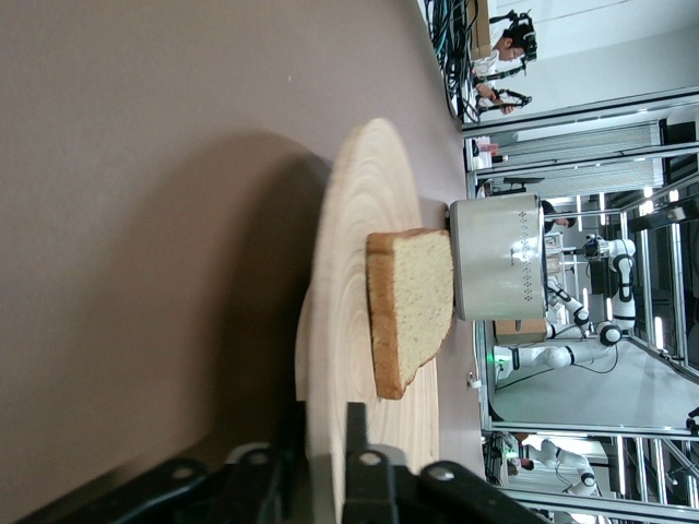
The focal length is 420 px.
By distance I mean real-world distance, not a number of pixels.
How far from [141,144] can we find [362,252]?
154mm

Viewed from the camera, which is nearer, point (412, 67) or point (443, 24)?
point (412, 67)

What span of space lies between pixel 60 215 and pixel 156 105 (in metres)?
0.055

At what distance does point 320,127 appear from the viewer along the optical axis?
10.93 inches

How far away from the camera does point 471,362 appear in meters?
1.141

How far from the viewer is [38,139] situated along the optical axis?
10.6 cm

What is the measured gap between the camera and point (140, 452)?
0.417 feet

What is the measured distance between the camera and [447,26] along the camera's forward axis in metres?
0.954

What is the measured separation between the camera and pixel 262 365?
0.617 feet

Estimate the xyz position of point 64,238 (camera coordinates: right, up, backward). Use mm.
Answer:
(-76, 7, -110)

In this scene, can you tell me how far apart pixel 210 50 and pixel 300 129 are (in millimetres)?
81

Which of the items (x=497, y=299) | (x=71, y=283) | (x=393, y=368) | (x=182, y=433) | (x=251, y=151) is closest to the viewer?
(x=71, y=283)

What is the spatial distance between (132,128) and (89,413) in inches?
3.39

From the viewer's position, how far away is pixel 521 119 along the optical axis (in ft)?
4.172

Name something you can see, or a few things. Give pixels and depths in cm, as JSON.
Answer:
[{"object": "bread", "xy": [413, 307], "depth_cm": 30.0}, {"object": "plate", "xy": [350, 262], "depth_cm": 24.6}]

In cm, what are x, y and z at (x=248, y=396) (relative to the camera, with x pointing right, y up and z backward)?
(-4.4, -5.4, -17.7)

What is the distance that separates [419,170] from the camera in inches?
24.13

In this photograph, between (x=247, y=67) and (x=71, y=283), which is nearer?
(x=71, y=283)
